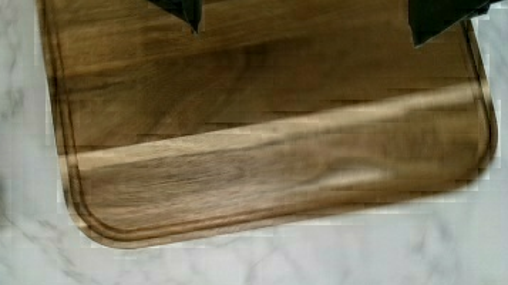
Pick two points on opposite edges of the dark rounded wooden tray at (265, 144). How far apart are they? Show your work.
Physical size ≈ 40.4 cm
Edge pixels: (50, 99), (491, 99)
Size in the image = 491 - 50 = 441 px
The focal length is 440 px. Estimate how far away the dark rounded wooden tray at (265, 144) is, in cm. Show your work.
Depth = focal length · physical size / size in the image = 440 · 40.4 / 441 = 40.3 cm
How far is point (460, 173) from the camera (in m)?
0.402
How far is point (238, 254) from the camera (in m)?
0.393
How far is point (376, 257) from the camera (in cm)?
39.8
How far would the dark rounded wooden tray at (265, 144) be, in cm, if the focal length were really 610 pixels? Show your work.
Depth = focal length · physical size / size in the image = 610 · 40.4 / 441 = 55.9 cm
